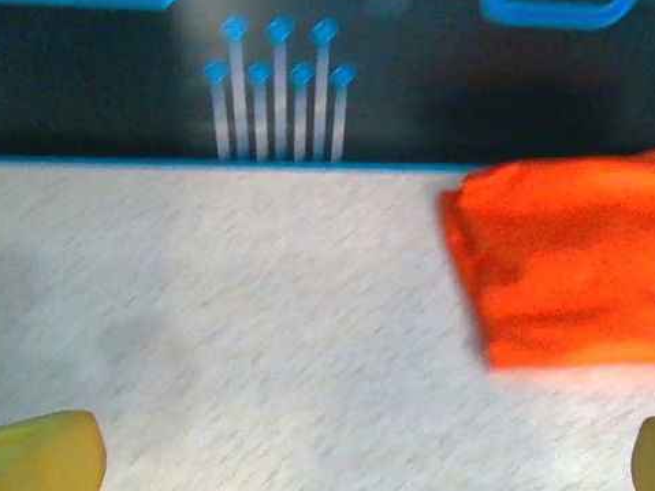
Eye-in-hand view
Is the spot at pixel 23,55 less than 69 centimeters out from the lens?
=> Yes
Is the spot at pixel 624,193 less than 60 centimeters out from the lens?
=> Yes
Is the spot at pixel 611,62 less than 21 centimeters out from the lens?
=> No
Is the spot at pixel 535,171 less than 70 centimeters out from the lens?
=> Yes
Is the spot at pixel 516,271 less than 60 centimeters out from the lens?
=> Yes
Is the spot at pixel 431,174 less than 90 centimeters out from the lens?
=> Yes
